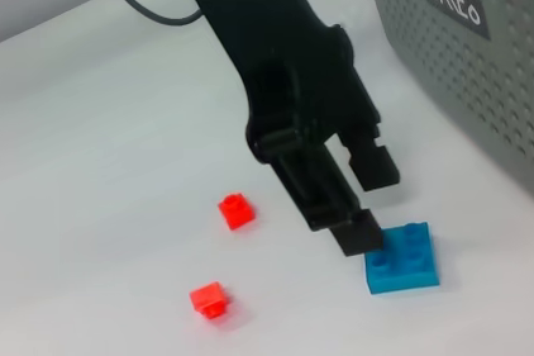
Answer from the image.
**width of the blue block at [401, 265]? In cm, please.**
approximately 3.2 centimeters

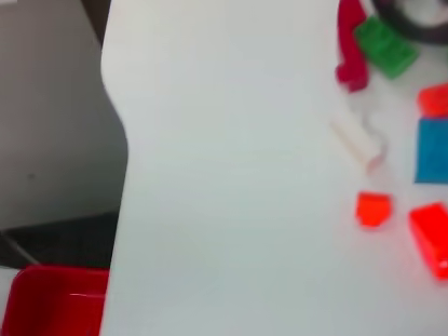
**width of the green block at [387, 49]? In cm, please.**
approximately 1.8 centimeters

